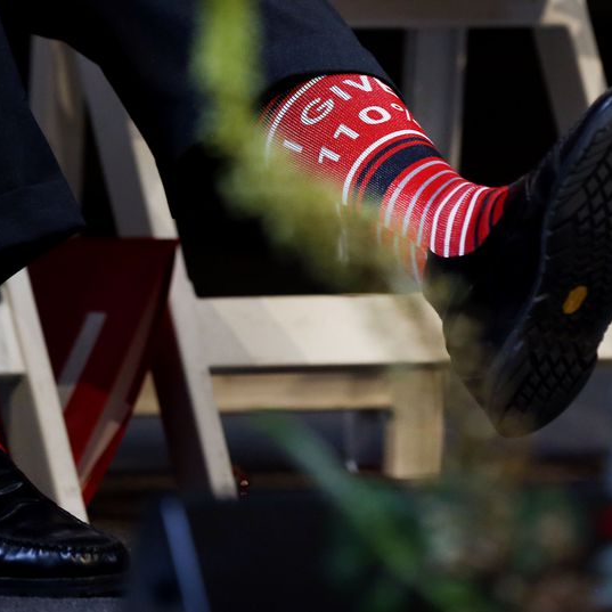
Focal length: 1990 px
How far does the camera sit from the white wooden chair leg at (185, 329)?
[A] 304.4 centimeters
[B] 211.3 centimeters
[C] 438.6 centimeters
B
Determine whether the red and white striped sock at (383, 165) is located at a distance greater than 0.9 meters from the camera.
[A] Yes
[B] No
A
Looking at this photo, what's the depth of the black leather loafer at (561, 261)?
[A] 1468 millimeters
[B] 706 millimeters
A
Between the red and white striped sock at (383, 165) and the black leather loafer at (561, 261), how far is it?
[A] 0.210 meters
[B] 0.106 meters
A
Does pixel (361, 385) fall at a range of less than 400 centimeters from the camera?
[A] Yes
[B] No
A
